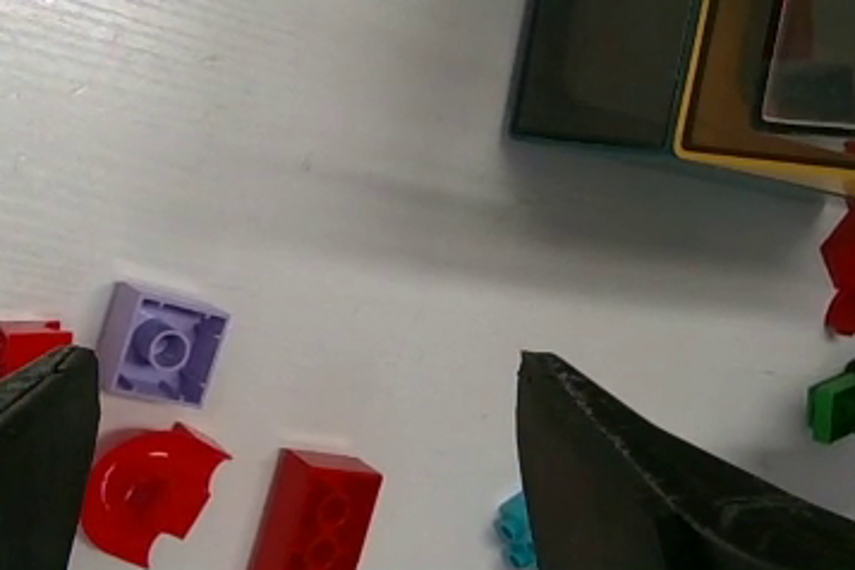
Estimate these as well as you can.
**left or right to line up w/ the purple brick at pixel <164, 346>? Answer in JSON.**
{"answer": "left"}

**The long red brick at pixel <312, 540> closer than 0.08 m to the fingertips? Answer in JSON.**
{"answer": false}

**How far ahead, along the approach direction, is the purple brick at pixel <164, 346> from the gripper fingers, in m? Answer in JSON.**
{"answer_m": 0.087}

